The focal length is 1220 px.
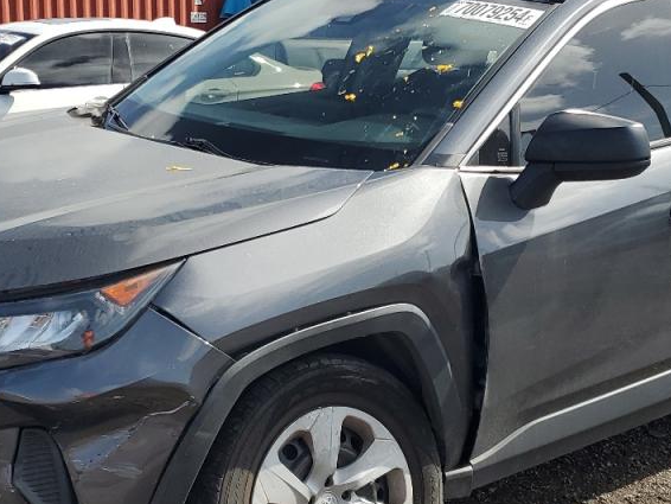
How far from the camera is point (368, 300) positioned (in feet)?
10.2

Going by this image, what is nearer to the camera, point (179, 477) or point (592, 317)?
point (179, 477)

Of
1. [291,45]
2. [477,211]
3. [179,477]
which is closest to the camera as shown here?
[179,477]

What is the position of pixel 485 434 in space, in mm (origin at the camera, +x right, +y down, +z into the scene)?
(430, 524, 3493)

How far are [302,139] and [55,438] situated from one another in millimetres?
1283

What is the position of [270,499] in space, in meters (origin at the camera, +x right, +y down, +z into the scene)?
(-0.16, 0.62, 3.02)

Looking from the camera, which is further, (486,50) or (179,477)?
(486,50)

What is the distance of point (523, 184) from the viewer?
3447mm

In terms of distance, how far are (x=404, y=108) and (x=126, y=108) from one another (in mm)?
1152

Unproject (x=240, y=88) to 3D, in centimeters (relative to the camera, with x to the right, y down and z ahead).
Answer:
(-32, -55, 415)

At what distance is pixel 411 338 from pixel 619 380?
3.21 ft

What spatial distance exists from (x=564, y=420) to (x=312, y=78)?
137 cm

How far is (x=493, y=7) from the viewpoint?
3895mm

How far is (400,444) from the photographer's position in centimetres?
326

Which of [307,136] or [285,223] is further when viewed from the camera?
[307,136]

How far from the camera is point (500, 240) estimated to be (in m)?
3.40

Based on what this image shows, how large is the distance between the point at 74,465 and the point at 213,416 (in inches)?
13.3

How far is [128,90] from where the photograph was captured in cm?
447

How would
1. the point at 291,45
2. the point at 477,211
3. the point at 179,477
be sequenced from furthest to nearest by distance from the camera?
the point at 291,45, the point at 477,211, the point at 179,477

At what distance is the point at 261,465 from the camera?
117 inches

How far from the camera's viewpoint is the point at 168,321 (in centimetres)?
278

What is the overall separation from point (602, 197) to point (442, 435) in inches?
35.1

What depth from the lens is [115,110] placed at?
4309 mm
